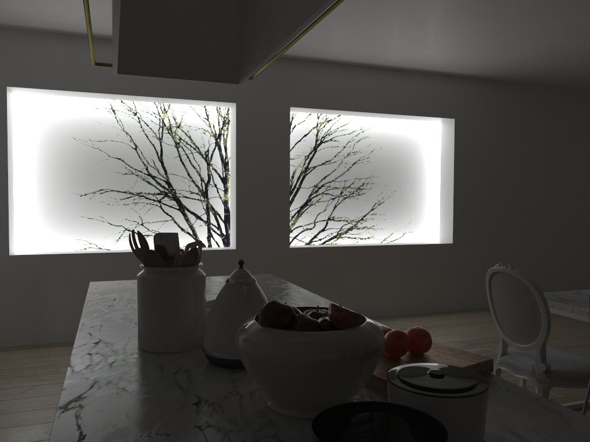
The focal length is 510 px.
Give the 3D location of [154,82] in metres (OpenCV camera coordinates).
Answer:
(-1.14, -1.13, 4.15)

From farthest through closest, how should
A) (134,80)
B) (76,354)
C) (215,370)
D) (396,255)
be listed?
(396,255) > (134,80) > (76,354) > (215,370)

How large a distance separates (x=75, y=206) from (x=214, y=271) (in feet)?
4.28

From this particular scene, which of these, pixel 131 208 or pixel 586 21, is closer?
pixel 586 21

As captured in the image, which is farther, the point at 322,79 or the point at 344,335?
the point at 322,79

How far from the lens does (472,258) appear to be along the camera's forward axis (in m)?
5.28

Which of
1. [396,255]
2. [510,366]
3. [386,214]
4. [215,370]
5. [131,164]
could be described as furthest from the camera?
[386,214]

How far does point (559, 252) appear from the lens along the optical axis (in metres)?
5.67

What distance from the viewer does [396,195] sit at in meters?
5.41

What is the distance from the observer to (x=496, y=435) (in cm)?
81

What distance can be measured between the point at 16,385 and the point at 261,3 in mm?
2746

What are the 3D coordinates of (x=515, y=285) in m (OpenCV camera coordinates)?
(0.97, 0.29, 2.26)

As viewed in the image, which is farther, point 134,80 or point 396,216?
point 396,216

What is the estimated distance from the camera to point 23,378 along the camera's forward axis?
314 centimetres

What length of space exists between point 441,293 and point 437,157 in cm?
148

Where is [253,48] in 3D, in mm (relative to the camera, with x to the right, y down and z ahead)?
(-123, -509, 1508)

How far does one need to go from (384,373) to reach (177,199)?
3866 millimetres

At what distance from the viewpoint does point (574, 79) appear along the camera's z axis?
5.26 meters

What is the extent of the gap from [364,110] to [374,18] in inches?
52.0

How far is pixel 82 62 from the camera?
13.0ft

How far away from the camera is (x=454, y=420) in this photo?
2.45 ft

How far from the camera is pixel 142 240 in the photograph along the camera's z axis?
1274mm

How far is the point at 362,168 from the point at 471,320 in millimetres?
1817
